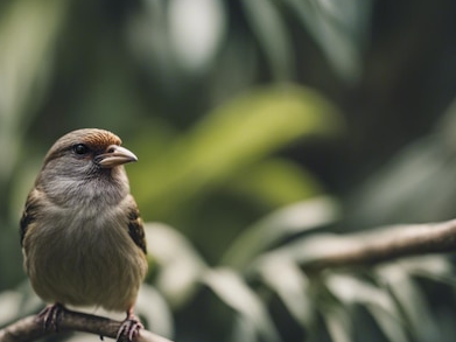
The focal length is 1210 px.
**Question:** What does the bird at (x=85, y=231) measure across? In millimeters, please. Number only.
**Answer:** 54

**Question:** Find the depth of the bird at (x=85, y=231). In millimeters, please. Number only.
**Answer:** 533

